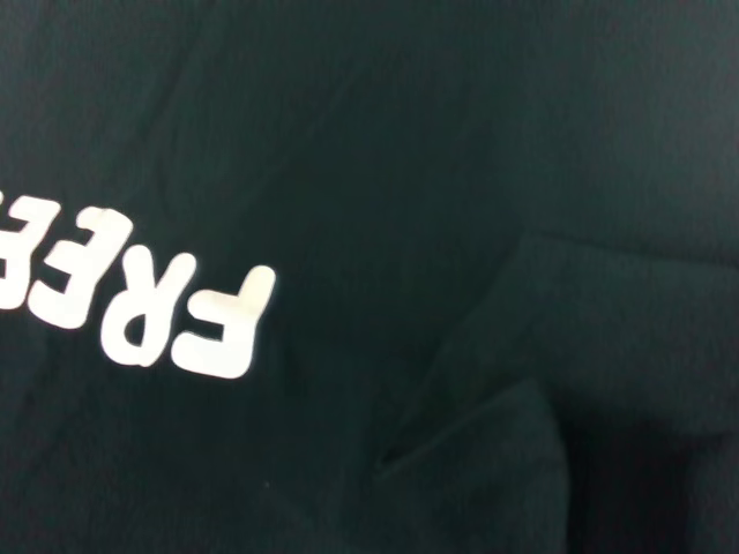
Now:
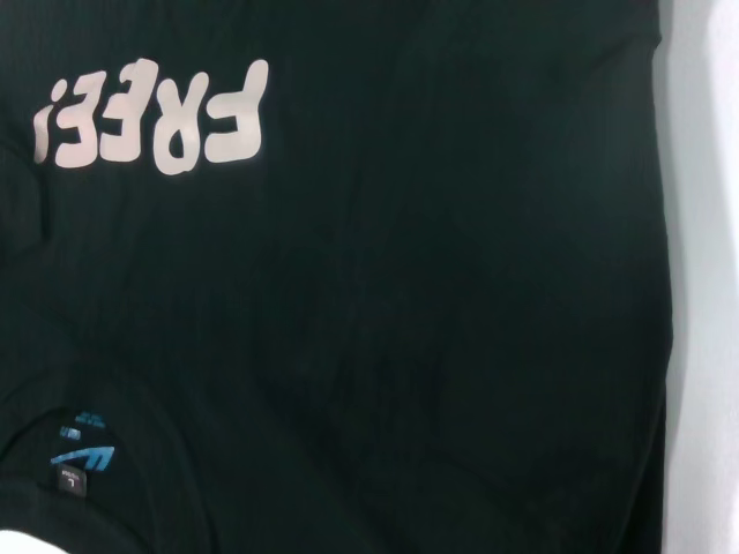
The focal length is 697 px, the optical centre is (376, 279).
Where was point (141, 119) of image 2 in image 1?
[96, 284]
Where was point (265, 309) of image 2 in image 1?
out of view
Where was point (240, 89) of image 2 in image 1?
[235, 294]
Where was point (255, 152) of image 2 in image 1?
[239, 375]
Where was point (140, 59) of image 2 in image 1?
[110, 209]
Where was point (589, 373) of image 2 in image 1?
out of view
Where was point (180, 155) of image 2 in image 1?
[138, 344]
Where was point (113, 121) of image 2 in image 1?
[58, 273]
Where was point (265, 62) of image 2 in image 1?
[271, 271]
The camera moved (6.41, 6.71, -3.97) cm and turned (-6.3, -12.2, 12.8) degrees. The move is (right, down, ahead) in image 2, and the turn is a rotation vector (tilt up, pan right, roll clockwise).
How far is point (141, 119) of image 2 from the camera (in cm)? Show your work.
Same point in image 1: (96, 284)
Lens distortion: small
Corrected for the turn = (96, 284) rotated by (6.3, 12.2, -12.8) degrees = (255, 252)
Parallax in y = 252 - 119 = 133 px
Pixels from centre = 252 - 279 = -27 px
Depth = (focal length * move down - pixels from centre * move ahead) / parallax = (697 * 6.71 - (-27) * (-3.97)) / 133 = (4676.87 - 107.19) / 133 = 4569.68 / 133 = 34.4 cm
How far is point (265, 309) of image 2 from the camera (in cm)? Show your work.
Same point in image 1: out of view, so can't triangulate
Estimated depth ~ 29.0 cm
